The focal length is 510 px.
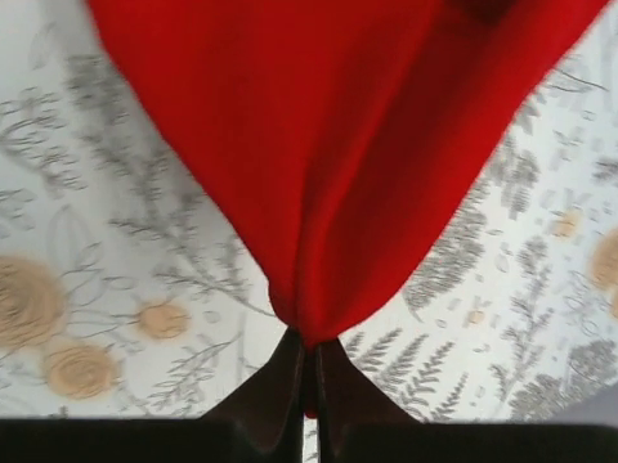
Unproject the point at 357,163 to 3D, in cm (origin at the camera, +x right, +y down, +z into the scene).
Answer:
(1.6, -2.2, 17.2)

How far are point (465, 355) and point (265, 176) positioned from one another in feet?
0.57

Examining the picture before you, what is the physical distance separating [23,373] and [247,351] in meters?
0.09

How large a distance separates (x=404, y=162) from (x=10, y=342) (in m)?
0.16

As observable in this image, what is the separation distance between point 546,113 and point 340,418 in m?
0.20

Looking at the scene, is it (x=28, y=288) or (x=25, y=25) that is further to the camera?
(x=28, y=288)

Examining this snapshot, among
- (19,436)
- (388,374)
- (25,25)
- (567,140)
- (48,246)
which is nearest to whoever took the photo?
(19,436)

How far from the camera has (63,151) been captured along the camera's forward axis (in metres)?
0.17

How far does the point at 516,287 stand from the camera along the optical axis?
10.55 inches

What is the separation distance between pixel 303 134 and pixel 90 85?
70 mm

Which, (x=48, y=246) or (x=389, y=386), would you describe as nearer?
(x=48, y=246)

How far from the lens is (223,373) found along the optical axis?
0.750 feet

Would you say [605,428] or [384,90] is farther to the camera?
[384,90]

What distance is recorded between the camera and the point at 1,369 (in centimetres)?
19.4

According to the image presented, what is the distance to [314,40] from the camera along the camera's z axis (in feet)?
0.56

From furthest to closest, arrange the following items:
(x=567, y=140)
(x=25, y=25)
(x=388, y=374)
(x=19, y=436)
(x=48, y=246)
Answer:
(x=388, y=374) → (x=567, y=140) → (x=48, y=246) → (x=25, y=25) → (x=19, y=436)

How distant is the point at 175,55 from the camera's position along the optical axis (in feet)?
0.54

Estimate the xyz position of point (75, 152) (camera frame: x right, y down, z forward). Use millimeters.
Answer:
(-78, -26, 172)

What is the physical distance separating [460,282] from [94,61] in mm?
187

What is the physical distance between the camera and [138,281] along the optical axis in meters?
0.20

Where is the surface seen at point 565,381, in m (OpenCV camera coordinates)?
(0.168, 0.098, 0.320)

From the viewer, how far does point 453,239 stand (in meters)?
0.24

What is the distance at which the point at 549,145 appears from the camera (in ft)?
0.77
